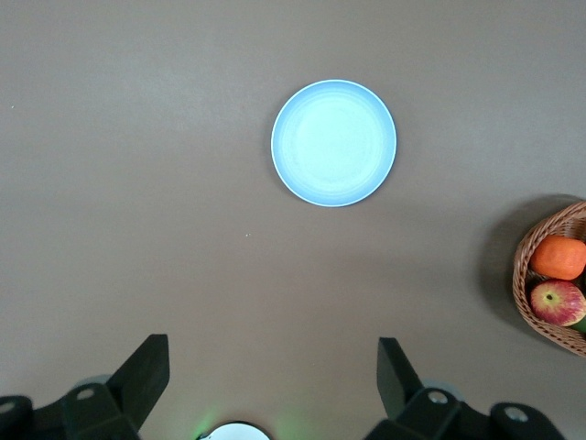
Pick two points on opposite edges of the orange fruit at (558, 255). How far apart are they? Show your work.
Real size ≈ 6.5 cm
Edge pixels: (554, 278), (563, 236)
Size in pixels = sqrt((563 - 554)^2 + (278 - 236)^2) = 43 px
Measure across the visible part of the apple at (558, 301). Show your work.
Real size ≈ 6.8 cm
Edge pixels: (558, 280), (558, 324)
Size in pixels = 324 - 280 = 44 px
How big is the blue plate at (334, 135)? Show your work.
Real size ≈ 20.1 cm
Edge pixels: (334, 80), (334, 206)
Size in pixels = 206 - 80 = 126 px
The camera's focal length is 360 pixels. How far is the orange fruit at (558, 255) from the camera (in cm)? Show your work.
Distance from the camera = focal length * real size / size in pixels = 360 * 6.5 / 43 = 54.4 cm
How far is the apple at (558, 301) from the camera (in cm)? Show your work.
Distance from the camera = focal length * real size / size in pixels = 360 * 6.8 / 44 = 55.6 cm
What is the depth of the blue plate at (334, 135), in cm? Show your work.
Distance from the camera = focal length * real size / size in pixels = 360 * 20.1 / 126 = 57.4 cm
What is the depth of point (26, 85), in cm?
59.6
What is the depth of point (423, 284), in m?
0.634
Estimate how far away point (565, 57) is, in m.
0.546
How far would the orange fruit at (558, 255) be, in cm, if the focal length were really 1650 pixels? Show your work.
Distance from the camera = focal length * real size / size in pixels = 1650 * 6.5 / 43 = 249.4 cm
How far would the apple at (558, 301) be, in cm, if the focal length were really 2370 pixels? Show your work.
Distance from the camera = focal length * real size / size in pixels = 2370 * 6.8 / 44 = 366.3 cm
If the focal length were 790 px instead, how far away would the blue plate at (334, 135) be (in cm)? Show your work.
Distance from the camera = focal length * real size / size in pixels = 790 * 20.1 / 126 = 126.0 cm
